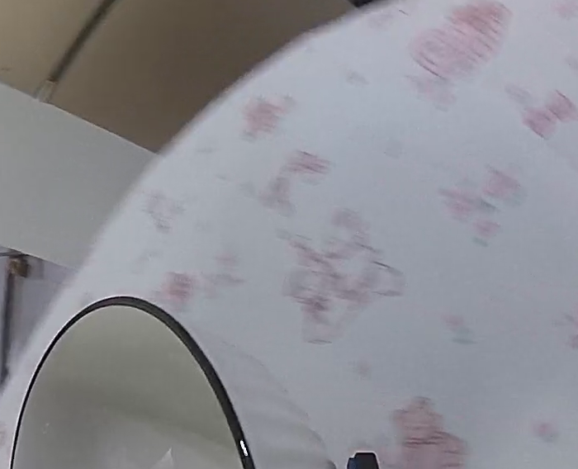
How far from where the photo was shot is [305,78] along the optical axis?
0.262 m

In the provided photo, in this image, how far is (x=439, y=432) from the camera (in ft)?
0.465

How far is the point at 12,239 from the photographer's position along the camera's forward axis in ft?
5.797

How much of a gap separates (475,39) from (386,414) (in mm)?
155

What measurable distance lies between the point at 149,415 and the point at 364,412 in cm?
7.2

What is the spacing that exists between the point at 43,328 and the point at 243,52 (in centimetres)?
73.1

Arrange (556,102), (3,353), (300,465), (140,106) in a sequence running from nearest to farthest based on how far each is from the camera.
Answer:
(300,465), (556,102), (140,106), (3,353)

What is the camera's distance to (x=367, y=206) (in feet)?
0.652

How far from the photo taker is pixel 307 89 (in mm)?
257

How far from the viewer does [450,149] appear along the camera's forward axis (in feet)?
0.595

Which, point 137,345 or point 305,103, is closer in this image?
point 137,345

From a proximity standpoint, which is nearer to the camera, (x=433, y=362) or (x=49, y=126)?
(x=433, y=362)

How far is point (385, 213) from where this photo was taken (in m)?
0.191

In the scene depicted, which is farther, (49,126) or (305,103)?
(49,126)

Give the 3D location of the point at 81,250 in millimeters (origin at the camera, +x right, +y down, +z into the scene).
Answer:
(-829, 39, 1919)

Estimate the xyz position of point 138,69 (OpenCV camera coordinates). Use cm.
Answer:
(-29.0, -33.2, 93.2)

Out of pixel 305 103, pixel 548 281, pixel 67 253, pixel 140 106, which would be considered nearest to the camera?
pixel 548 281

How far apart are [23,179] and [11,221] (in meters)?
0.206

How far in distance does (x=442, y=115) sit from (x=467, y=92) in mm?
14

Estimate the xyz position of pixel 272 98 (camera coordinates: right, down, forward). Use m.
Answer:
(-0.010, -0.076, 0.276)

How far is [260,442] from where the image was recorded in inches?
3.41

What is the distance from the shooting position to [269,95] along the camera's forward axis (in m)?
0.280
